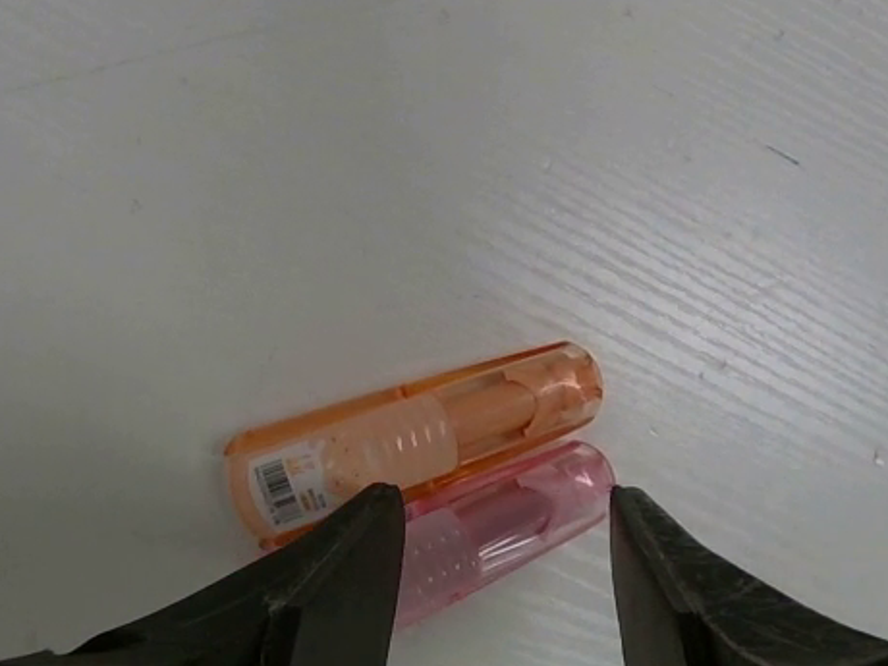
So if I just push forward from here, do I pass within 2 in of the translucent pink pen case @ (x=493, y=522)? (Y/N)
Y

